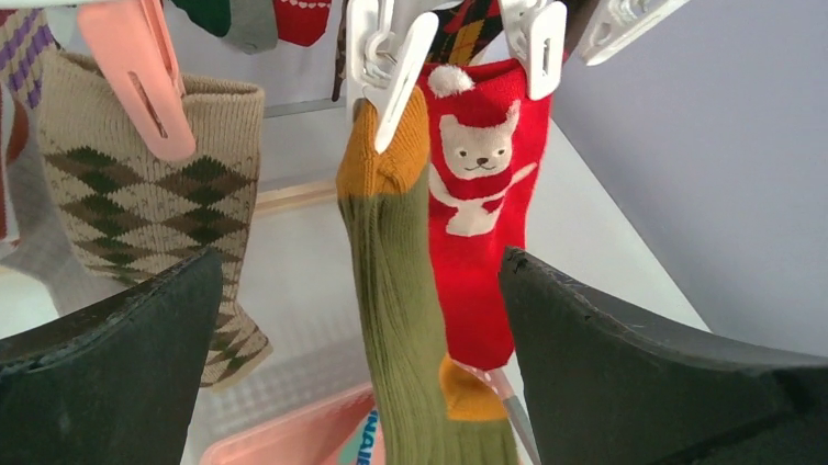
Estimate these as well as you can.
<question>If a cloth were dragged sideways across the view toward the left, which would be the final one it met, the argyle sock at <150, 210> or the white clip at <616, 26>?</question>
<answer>The argyle sock</answer>
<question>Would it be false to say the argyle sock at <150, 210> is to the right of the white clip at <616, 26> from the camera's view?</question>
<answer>Yes</answer>
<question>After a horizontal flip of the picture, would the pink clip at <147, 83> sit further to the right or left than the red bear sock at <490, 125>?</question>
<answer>Right</answer>
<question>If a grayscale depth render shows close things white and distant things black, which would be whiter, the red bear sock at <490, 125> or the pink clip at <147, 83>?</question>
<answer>The pink clip</answer>
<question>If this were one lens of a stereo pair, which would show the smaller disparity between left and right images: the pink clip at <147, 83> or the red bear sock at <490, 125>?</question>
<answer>The red bear sock</answer>
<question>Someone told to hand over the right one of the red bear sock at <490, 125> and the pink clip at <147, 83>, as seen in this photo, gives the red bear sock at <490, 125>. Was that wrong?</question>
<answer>No</answer>
